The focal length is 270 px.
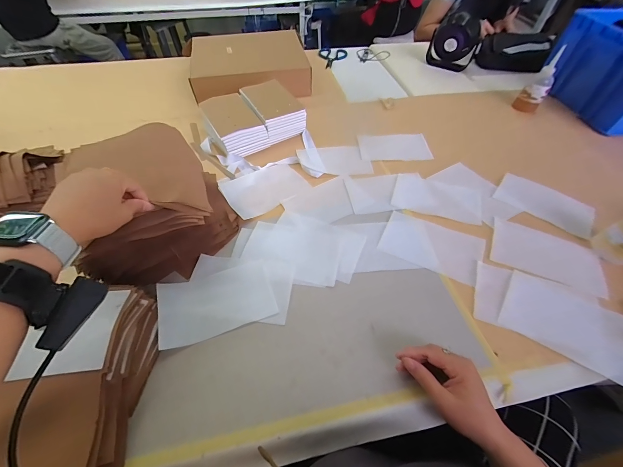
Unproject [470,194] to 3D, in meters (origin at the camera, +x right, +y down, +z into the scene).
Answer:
(0.341, -0.083, 0.586)

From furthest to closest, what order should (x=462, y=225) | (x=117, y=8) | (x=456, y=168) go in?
(x=117, y=8)
(x=456, y=168)
(x=462, y=225)

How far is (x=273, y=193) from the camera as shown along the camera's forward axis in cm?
62.0

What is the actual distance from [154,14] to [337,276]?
2.380m

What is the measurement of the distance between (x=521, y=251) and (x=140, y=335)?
0.730 metres

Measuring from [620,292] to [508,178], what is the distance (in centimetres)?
27.6

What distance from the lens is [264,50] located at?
0.856 meters

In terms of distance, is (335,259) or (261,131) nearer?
(335,259)

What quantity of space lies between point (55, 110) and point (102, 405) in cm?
96.5

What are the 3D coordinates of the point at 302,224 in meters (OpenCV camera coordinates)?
(-0.019, -0.018, 0.557)

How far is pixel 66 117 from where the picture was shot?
830mm

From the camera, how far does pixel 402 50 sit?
1016mm

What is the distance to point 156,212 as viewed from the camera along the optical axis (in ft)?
1.350

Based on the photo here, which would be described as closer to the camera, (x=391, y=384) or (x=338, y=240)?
(x=391, y=384)

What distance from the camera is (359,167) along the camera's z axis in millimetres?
661

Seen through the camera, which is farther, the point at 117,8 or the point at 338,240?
the point at 117,8

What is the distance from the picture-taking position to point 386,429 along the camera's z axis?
34.6 cm

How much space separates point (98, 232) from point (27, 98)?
3.147 feet

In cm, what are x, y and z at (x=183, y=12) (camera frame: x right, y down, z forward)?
(-89.4, -154.2, 190.8)

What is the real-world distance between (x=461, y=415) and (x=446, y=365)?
5.3cm

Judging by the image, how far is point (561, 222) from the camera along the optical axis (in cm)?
56.9

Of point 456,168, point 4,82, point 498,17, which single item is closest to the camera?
point 456,168

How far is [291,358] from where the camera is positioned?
15.60 inches
